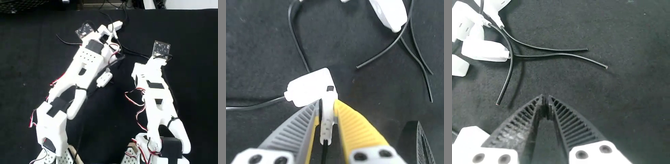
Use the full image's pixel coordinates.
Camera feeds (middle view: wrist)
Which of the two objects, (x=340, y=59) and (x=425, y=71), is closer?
(x=340, y=59)

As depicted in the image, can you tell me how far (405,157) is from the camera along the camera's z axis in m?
0.134

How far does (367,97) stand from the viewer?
8.81 inches

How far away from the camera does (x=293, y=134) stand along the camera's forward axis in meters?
0.090

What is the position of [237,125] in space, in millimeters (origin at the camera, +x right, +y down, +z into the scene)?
(-112, 55, 186)

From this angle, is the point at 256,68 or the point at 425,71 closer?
the point at 256,68

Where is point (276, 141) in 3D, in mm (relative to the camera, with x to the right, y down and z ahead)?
(-30, 33, 84)

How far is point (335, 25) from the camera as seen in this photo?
184 millimetres

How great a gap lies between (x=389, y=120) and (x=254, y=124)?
0.195 m

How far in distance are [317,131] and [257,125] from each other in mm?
76

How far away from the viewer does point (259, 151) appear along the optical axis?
0.072 metres

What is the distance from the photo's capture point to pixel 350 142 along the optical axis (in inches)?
3.37

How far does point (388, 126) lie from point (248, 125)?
20.2 centimetres

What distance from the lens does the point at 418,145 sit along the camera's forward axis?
5.61 inches

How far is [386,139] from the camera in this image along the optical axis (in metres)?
0.257

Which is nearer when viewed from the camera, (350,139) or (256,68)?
(350,139)

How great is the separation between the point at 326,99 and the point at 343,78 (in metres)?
0.075
